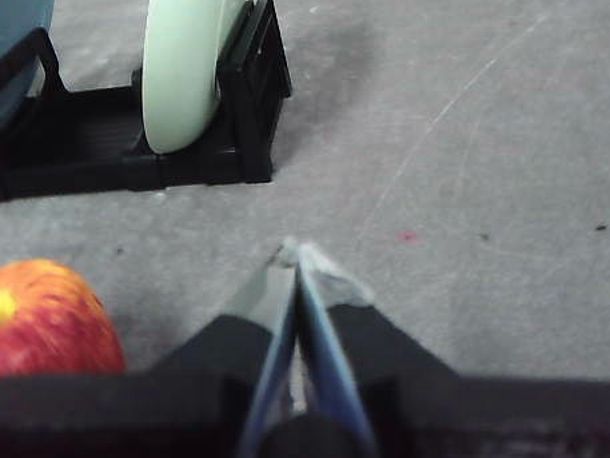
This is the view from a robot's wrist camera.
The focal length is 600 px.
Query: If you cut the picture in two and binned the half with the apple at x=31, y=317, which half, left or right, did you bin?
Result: left
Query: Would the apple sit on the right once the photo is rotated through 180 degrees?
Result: yes
